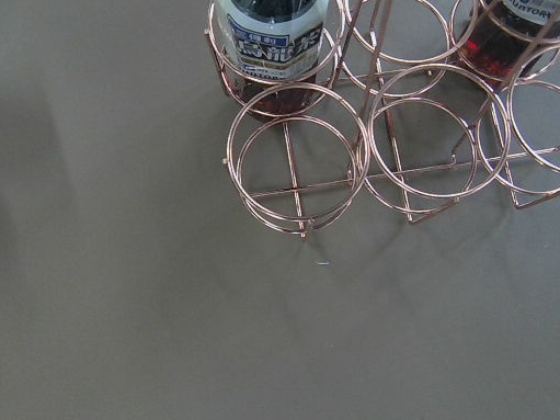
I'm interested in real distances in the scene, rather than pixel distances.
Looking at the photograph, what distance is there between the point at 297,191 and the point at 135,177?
5.27 inches

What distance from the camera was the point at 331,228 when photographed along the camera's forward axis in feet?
1.36

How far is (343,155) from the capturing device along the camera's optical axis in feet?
1.39

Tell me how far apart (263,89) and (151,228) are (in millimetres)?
152

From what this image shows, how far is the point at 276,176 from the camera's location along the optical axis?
1.380 feet

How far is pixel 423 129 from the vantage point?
426 mm

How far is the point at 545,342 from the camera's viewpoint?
15.53 inches

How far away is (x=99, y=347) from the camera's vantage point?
0.40 metres

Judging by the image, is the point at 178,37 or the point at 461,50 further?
the point at 178,37

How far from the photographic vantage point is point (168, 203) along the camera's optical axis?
1.372 feet

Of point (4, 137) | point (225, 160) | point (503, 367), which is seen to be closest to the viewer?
point (225, 160)

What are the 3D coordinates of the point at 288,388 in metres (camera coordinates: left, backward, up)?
(-0.007, -0.392, -0.137)

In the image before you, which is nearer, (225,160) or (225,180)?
(225,160)

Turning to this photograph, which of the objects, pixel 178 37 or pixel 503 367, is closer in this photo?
pixel 503 367

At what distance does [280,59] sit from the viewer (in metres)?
0.29

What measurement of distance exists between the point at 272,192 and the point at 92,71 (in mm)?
186

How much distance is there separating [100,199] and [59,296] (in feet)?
0.27

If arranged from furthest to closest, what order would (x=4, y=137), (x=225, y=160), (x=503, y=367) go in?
1. (x=4, y=137)
2. (x=503, y=367)
3. (x=225, y=160)

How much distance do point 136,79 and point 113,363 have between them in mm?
233

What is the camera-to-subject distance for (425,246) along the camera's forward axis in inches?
16.12

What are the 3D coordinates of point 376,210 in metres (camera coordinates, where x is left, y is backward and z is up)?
(-0.079, -0.415, 0.000)

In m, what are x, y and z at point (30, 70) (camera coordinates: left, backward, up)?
(0.213, -0.439, 0.119)

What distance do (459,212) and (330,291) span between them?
0.12 m
